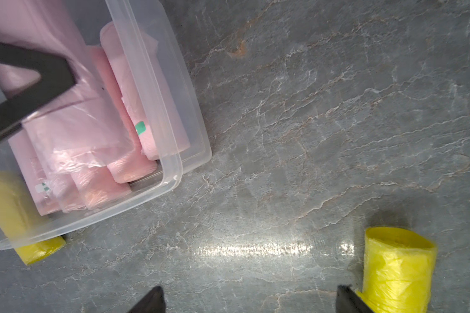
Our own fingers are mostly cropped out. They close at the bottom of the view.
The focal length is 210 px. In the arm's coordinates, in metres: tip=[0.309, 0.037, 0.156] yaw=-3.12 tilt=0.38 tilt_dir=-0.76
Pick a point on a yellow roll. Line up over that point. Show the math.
Yellow roll: pixel (397, 280)
Going straight down, the gripper lands at: (284, 203)
Gap right in the picture: about 0.096 m
Gap up in the picture: about -0.037 m
Picture right, in the arm's axes = (cos(yaw), sin(yaw)) = (cos(-3.12), sin(-3.12)) = (-1.000, -0.022)
Picture up, in the arm's axes = (-sin(yaw), cos(yaw)) = (0.022, -1.000)
Move = gap right * picture right + gap up * picture up = 0.096 * (-1.000, -0.022) + (-0.037) * (0.022, -1.000) = (-0.097, 0.035) m
Goal = tip + move = (0.309, 0.037) + (-0.097, 0.035) = (0.212, 0.072) m
Length of the move = sqrt((-0.097)^2 + 0.035^2) = 0.103 m
Lined up before the move (within 0.02 m)? 0.103 >= 0.02, so no
